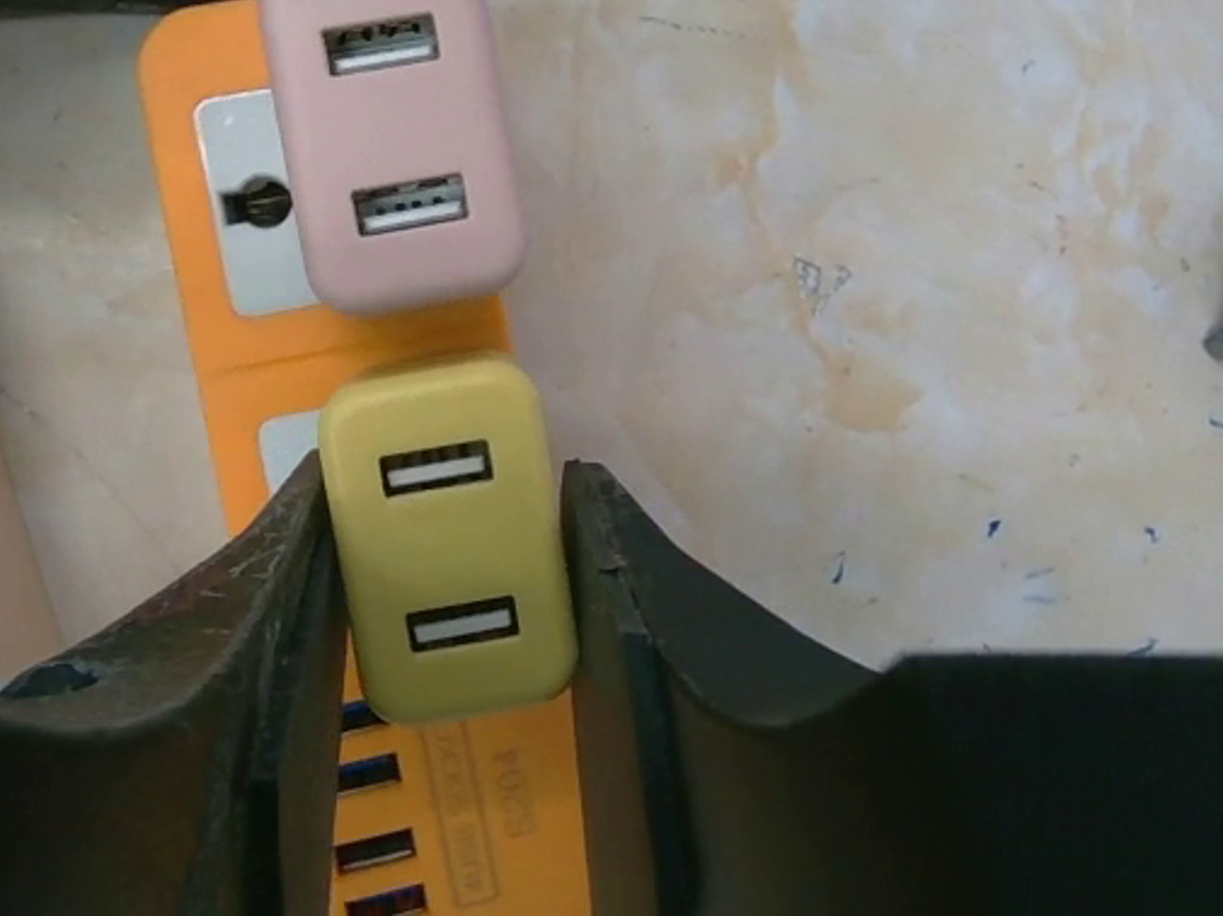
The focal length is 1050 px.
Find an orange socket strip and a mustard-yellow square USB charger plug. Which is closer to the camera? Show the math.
Orange socket strip: pixel (473, 788), depth ≈ 16.3 cm
Mustard-yellow square USB charger plug: pixel (437, 468), depth ≈ 12.5 cm
Compare the depths: 12.5 < 16.3
Closer: mustard-yellow square USB charger plug
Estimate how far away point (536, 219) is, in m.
0.20
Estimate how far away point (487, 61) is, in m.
0.12
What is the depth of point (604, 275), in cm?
20.3
